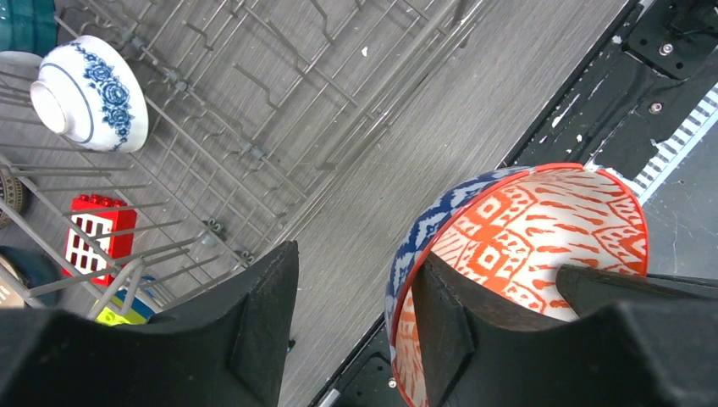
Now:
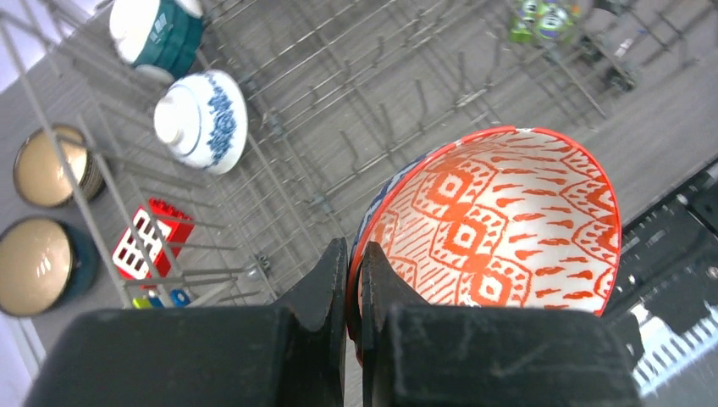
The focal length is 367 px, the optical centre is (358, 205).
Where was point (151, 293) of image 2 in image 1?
[120, 288]
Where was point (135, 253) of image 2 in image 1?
[85, 255]
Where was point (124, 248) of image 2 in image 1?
[73, 252]
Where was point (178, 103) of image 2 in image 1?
[51, 85]
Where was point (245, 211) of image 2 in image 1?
[180, 180]
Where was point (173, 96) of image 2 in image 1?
[44, 78]
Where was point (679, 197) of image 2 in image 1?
[614, 38]
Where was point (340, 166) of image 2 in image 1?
[262, 105]
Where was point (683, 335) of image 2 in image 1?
[635, 178]
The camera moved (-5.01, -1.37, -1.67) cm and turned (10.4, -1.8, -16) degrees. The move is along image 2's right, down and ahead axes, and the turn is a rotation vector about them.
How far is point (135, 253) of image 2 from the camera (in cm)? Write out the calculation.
Same point in image 1: (85, 255)
Lens distortion: small
Corrected for the turn = (85, 255) rotated by (-10.4, 1.8, 16) degrees = (84, 245)
Parallax in x = 84 - 135 = -51 px
Pixels from centre = 84 - 358 = -274 px
Depth = (focal length * move right - pixels from centre * move ahead) / parallax = (367 * (-5.01) - (-274) * (-1.67)) / (-51) = (-1838.67 - 457.58) / (-51) = -2296.25 / (-51) = 45.0 cm
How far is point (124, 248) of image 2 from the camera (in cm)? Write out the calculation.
Same point in image 1: (73, 252)
Lens distortion: small
Corrected for the turn = (73, 252) rotated by (-10.4, 1.8, 16) degrees = (74, 239)
Parallax in x = 74 - 124 = -50 px
Pixels from centre = 74 - 358 = -284 px
Depth = (focal length * move right - pixels from centre * move ahead) / parallax = (367 * (-5.01) - (-284) * (-1.67)) / (-50) = (-1838.67 - 474.28) / (-50) = -2312.95 / (-50) = 46.3 cm
